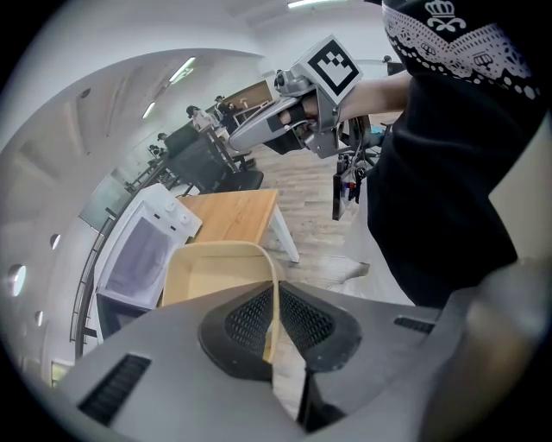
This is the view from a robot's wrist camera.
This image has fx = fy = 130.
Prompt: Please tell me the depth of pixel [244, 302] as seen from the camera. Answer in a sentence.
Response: In this image, the depth of pixel [244, 302] is roughly 0.072 meters.

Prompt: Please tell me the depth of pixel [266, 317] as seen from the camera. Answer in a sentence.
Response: In this image, the depth of pixel [266, 317] is roughly 0.092 meters.

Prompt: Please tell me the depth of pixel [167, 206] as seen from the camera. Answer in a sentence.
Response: In this image, the depth of pixel [167, 206] is roughly 0.371 meters.

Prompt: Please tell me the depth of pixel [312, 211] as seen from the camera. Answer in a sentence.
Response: In this image, the depth of pixel [312, 211] is roughly 1.287 meters.

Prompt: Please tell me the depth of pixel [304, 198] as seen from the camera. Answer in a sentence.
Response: In this image, the depth of pixel [304, 198] is roughly 1.418 meters.

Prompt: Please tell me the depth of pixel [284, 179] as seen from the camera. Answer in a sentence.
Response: In this image, the depth of pixel [284, 179] is roughly 1.722 meters.

